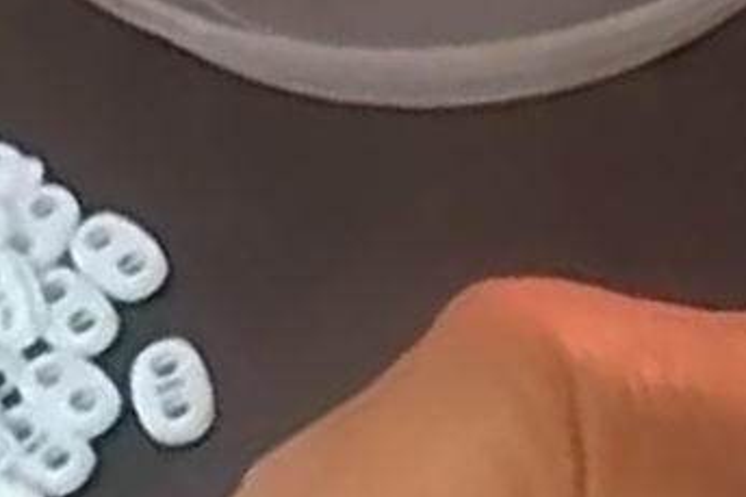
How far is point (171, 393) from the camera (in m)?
0.34
